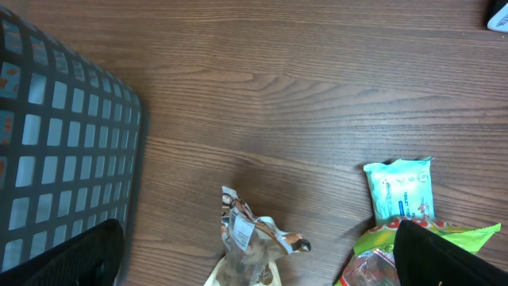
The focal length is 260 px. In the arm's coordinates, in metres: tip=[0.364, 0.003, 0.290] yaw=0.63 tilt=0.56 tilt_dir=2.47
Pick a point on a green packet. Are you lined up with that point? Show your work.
Green packet: pixel (468, 237)
Where the gripper would land: (286, 183)
Gap right in the image: about 0.192 m
Gap up in the image: about -0.047 m
Image right, in the arm's axes = (cos(yaw), sin(yaw)) = (cos(0.63), sin(0.63)) = (0.808, 0.589)
Image up, in the arm's axes = (-sin(yaw), cos(yaw)) = (-0.589, 0.808)
Move = gap right * image right + gap up * image up = 0.192 * (0.808, 0.589) + (-0.047) * (-0.589, 0.808) = (0.183, 0.075) m
Target = tip + move = (0.364, 0.003) + (0.183, 0.075) = (0.547, 0.078) m
Length of the move = sqrt(0.183^2 + 0.075^2) = 0.198 m
Lined up (within 0.02 m)? 0.198 >= 0.02, so no
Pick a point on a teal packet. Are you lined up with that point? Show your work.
Teal packet: pixel (399, 179)
Where the gripper would land: (286, 183)
Gap right in the image: about 0.144 m
Gap up in the image: about 0.009 m
Image right, in the arm's axes = (cos(yaw), sin(yaw)) = (cos(0.63), sin(0.63)) = (0.808, 0.589)
Image up, in the arm's axes = (-sin(yaw), cos(yaw)) = (-0.589, 0.808)
Move = gap right * image right + gap up * image up = 0.144 * (0.808, 0.589) + 0.009 * (-0.589, 0.808) = (0.111, 0.092) m
Target = tip + move = (0.364, 0.003) + (0.111, 0.092) = (0.475, 0.095) m
Length of the move = sqrt(0.111^2 + 0.092^2) = 0.144 m
Lined up (within 0.02 m)? 0.144 >= 0.02, so no
